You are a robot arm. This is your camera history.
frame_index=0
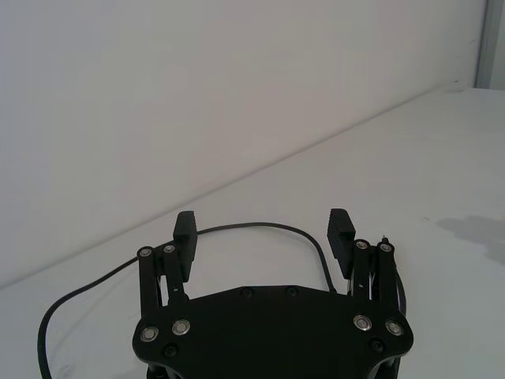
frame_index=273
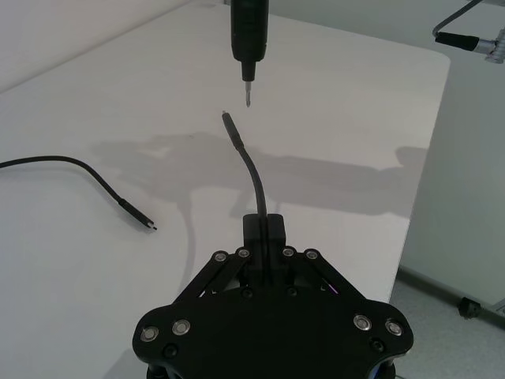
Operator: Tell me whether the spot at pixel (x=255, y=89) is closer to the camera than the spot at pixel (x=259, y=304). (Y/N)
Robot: N
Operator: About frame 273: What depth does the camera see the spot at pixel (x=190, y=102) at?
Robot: 41 cm
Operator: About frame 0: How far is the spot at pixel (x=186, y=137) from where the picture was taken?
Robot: 47 cm
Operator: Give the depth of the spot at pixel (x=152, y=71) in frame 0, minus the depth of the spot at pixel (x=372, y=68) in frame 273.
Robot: -8 cm
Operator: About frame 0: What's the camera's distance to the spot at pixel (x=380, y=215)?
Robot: 38 cm
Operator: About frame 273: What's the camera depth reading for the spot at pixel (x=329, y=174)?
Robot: 33 cm
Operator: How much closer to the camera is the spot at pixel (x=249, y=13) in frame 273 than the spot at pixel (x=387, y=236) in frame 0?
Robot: 14 cm
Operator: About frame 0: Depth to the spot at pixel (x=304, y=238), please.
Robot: 38 cm
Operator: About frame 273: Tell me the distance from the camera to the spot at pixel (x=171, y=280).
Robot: 24 cm
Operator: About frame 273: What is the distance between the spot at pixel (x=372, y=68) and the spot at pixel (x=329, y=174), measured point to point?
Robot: 27 cm
